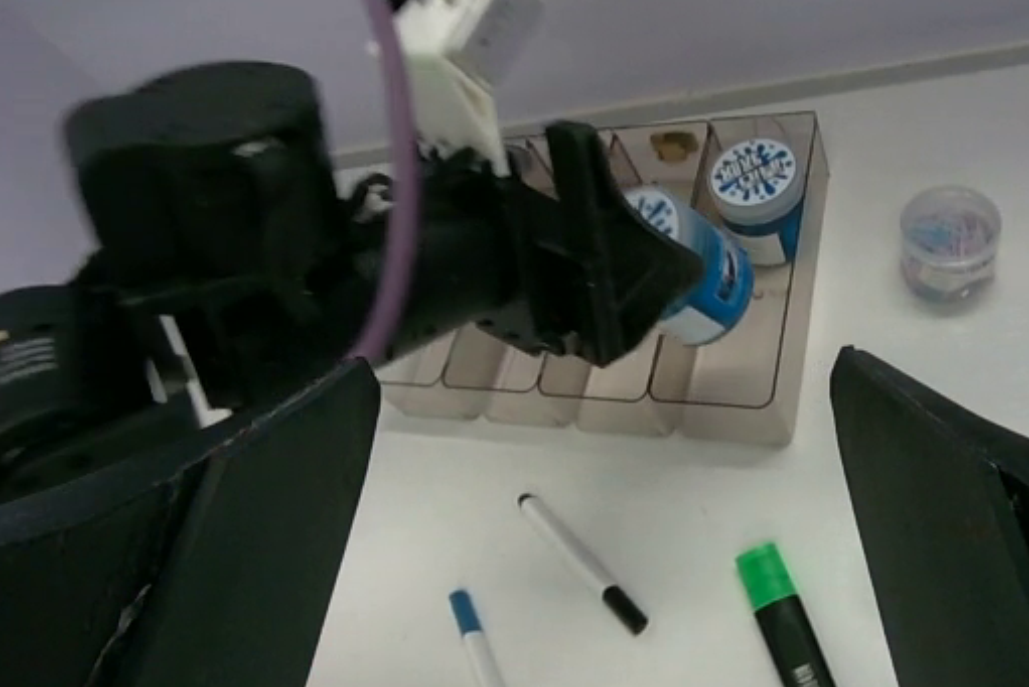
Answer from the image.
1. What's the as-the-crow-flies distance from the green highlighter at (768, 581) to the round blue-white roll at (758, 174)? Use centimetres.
about 25.5 cm
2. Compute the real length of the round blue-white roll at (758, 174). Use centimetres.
about 8.8 cm
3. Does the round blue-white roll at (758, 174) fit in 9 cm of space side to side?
yes
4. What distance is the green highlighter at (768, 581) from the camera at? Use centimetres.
about 44.0 cm
